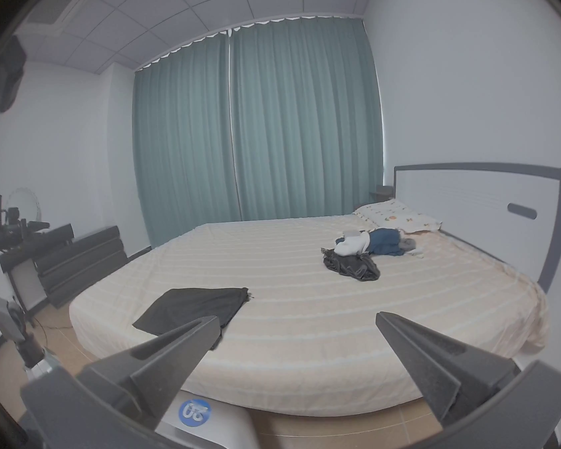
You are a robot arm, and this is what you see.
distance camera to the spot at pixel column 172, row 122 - 1.85 meters
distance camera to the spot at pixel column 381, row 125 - 1.61 meters
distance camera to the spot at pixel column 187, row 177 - 2.02 meters
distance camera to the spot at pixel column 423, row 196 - 1.03 meters
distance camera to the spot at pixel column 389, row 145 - 1.52 meters
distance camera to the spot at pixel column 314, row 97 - 1.62 meters
